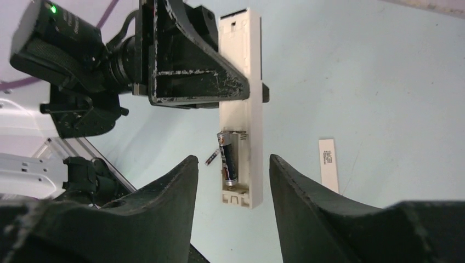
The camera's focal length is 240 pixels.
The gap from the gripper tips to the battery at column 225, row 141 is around 30 mm.
